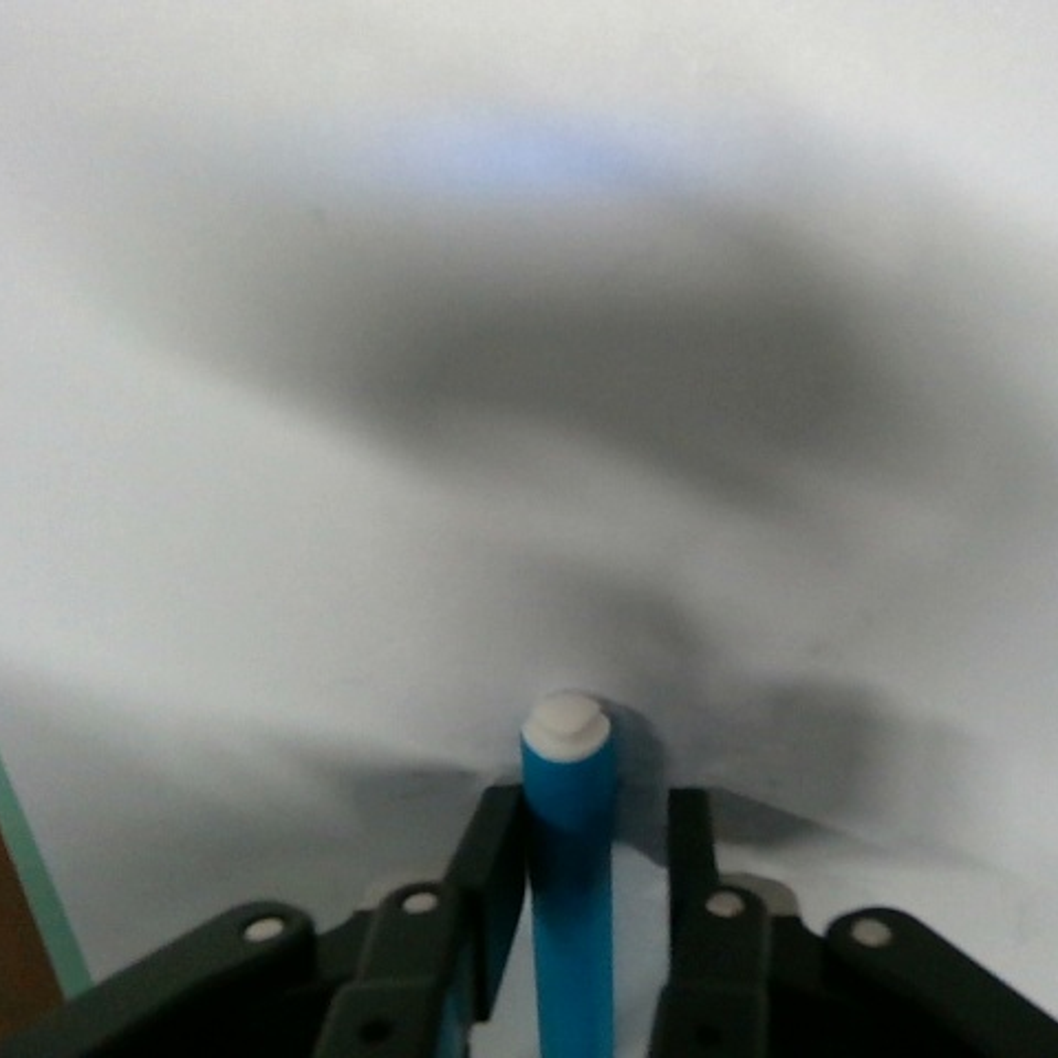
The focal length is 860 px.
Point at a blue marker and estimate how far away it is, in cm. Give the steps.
Position in the image: (567, 737)
Edges: (532, 876), (609, 876)
Span in the image = 609 - 532 = 77 px
Actual span ~ 1.4 cm
Distance = focal length * actual span / span in the image = 860 * 1.4 / 77 = 15.6 cm
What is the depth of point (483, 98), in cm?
12.2
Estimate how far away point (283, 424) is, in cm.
13.9
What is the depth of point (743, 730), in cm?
15.5
